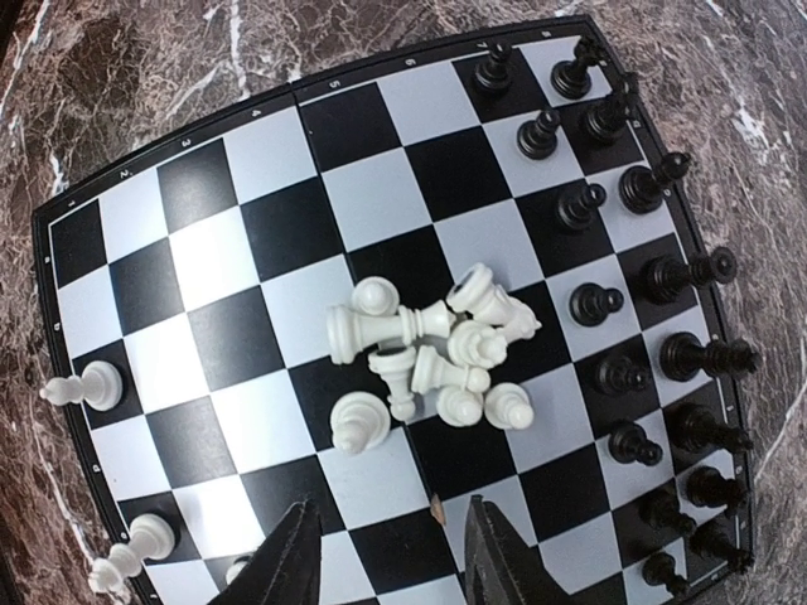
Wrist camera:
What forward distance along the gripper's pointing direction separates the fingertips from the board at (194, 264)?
8.0 centimeters.
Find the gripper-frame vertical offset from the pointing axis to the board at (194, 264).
Up: 3.6 centimeters.
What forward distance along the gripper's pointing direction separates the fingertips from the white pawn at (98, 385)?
4.7 centimeters.
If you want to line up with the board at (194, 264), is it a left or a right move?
Left.
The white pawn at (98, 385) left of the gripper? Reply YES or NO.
YES.
